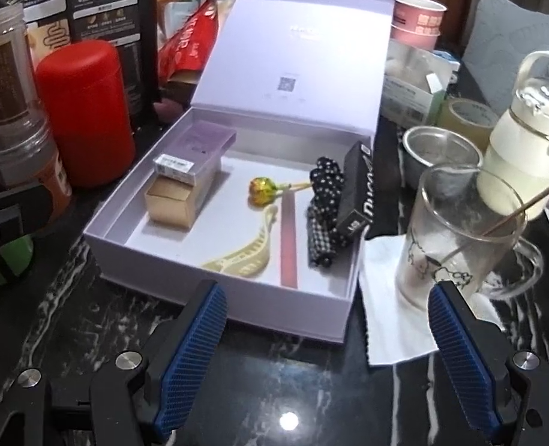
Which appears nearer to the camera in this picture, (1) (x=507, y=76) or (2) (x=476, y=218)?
(2) (x=476, y=218)

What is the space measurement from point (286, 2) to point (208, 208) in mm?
301

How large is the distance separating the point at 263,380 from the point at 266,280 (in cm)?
9.0

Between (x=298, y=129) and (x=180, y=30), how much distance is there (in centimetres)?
25.8

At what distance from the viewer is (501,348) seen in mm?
79

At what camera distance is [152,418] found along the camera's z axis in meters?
0.071

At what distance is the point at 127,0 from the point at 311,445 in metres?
0.496

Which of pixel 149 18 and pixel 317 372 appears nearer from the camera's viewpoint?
pixel 317 372

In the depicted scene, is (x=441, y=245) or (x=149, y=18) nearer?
(x=441, y=245)

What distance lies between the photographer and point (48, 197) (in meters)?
0.134

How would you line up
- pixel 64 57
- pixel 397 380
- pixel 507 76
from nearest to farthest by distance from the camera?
pixel 397 380
pixel 64 57
pixel 507 76

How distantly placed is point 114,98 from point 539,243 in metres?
0.503

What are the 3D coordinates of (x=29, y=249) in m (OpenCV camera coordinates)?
(-0.251, 0.032, 0.315)

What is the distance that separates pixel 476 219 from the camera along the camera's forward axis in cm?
27.1

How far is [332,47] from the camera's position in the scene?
0.413 m

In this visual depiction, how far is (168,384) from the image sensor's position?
0.080m

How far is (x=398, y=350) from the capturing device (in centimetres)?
26.8

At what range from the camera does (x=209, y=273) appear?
0.258m

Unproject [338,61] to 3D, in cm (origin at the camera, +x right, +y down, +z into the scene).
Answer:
(7.3, -19.3, 40.8)

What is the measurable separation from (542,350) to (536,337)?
0.048ft

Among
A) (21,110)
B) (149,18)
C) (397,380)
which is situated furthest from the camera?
(149,18)

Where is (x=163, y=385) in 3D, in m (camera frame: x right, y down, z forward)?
(-0.027, 0.038, 0.079)

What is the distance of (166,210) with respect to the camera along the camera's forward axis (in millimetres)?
341
